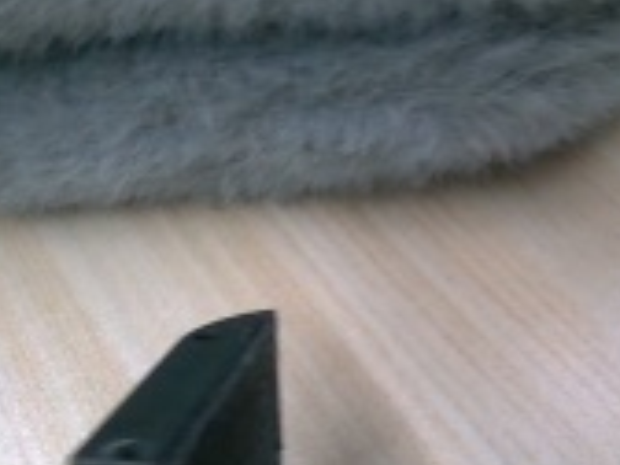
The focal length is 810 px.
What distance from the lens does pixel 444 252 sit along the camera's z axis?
124 millimetres

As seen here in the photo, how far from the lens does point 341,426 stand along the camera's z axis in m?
0.112

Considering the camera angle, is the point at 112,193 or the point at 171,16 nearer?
the point at 171,16

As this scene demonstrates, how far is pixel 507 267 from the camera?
0.120 metres

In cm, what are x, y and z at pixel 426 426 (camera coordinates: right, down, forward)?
(1.6, 2.7, 10.9)

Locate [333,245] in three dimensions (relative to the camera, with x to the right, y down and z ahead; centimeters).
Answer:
(0.4, 0.2, 12.9)

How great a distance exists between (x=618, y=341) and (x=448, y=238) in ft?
0.101

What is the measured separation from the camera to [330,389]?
4.54 inches

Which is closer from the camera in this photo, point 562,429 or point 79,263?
point 562,429

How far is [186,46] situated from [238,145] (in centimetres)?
1.6

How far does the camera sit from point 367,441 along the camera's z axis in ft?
0.360

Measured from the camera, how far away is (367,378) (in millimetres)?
115

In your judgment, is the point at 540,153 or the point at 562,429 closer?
the point at 562,429

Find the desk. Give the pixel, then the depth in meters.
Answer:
(551,289), 0.117 meters

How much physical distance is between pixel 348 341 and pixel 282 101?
0.038 meters

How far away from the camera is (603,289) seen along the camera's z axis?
0.115 meters

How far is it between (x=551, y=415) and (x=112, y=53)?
0.084 metres

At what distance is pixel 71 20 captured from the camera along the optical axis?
121 millimetres
